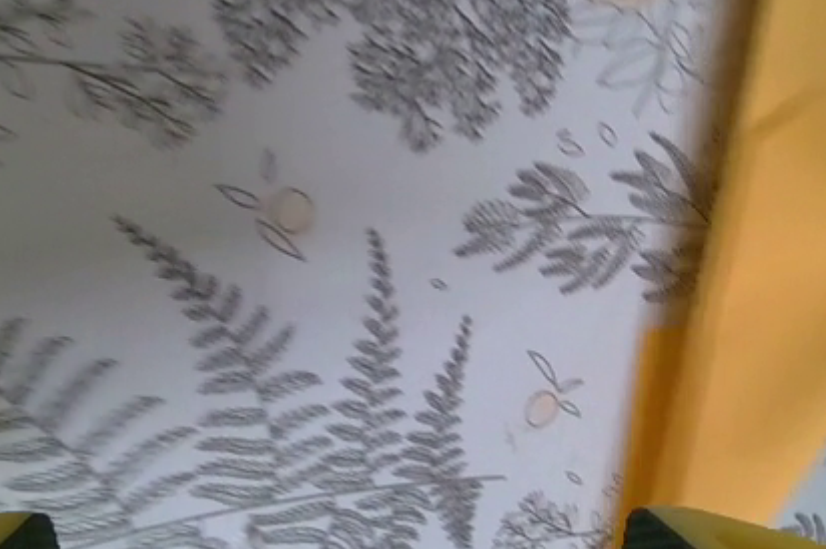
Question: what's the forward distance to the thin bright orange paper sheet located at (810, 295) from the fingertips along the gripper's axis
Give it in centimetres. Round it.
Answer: 9

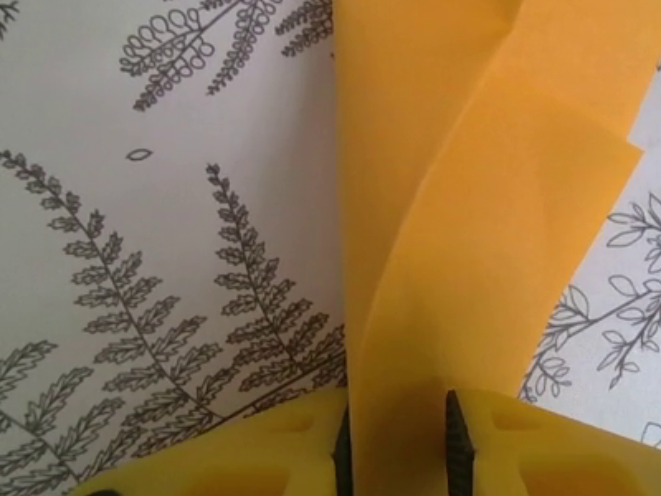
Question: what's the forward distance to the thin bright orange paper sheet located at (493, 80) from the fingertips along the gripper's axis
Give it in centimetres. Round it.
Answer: 2

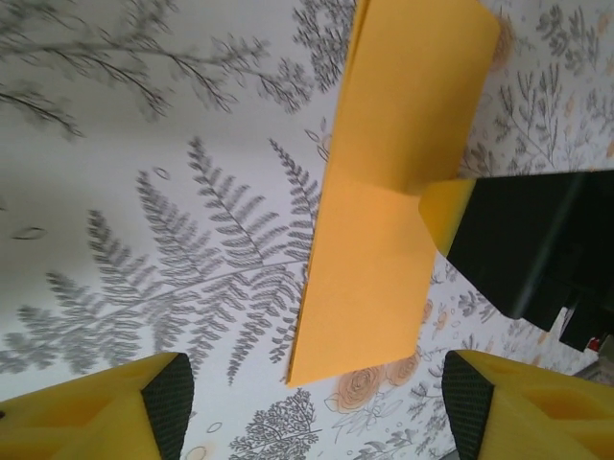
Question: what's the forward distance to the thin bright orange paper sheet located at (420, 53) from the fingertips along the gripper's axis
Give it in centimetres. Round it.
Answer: 12

